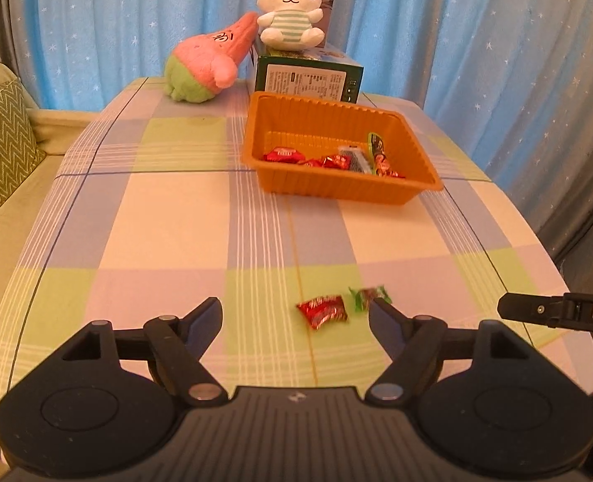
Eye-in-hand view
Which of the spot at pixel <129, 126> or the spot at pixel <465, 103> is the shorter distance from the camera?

spot at pixel <129, 126>

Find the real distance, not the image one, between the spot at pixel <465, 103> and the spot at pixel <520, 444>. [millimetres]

1047

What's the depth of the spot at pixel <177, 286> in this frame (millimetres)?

296

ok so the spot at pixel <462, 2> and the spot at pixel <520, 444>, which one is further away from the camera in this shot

spot at pixel <462, 2>

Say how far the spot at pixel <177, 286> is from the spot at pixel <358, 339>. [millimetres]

188

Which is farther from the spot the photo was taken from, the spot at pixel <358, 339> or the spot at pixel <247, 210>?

spot at pixel <247, 210>

